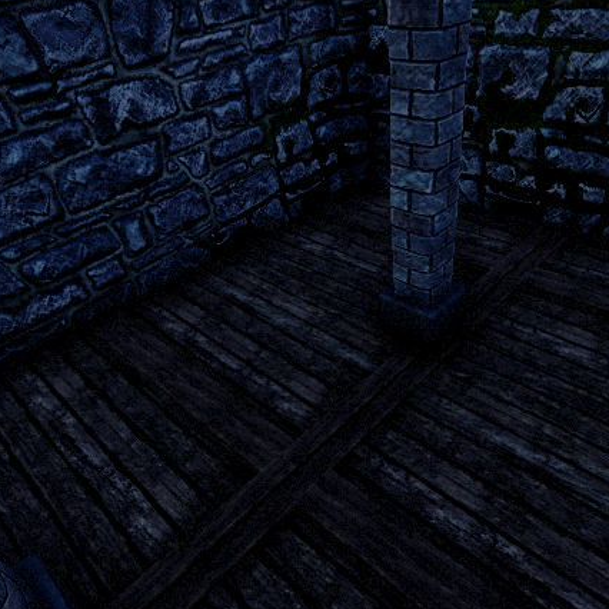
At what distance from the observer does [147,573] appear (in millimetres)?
2526

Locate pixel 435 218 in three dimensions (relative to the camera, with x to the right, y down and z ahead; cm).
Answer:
(92, -59, 313)

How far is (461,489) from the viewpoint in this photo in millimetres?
2640

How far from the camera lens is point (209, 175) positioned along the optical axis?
5.06 m

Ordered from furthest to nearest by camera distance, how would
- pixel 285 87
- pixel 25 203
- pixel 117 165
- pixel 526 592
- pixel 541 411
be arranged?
pixel 285 87 > pixel 117 165 > pixel 25 203 > pixel 541 411 > pixel 526 592

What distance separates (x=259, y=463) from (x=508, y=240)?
3649 mm

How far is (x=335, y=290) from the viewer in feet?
15.0

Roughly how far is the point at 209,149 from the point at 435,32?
9.66ft

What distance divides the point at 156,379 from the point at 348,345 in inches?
62.3

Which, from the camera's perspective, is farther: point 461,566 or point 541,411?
point 541,411

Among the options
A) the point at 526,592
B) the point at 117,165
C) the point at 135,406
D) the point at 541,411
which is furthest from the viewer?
the point at 117,165

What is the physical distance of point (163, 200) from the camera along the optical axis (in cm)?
482

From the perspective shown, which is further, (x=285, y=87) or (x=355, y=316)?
(x=285, y=87)

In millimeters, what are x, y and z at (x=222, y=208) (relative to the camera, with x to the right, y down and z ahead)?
(-863, -1034, 5297)

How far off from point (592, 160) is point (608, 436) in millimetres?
3027

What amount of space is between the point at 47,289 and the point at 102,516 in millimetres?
2268

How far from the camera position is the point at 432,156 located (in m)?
2.89

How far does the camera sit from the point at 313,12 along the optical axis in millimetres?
5262

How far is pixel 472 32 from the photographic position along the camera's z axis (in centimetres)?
482

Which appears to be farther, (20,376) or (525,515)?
(20,376)

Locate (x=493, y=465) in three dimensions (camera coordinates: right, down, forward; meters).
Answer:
(1.22, 1.04, 2.73)

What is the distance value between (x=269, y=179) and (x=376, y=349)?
277 centimetres

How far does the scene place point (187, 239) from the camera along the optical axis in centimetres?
514
